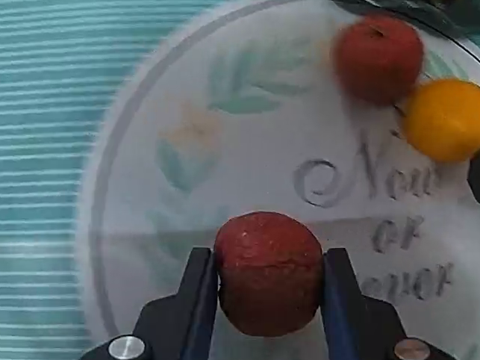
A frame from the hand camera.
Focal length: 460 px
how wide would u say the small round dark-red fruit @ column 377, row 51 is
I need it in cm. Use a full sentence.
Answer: The small round dark-red fruit @ column 377, row 51 has a width of 3.2 cm.
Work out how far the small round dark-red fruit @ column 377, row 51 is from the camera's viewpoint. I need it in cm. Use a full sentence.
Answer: From where the picture was taken, the small round dark-red fruit @ column 377, row 51 is about 15.1 cm away.
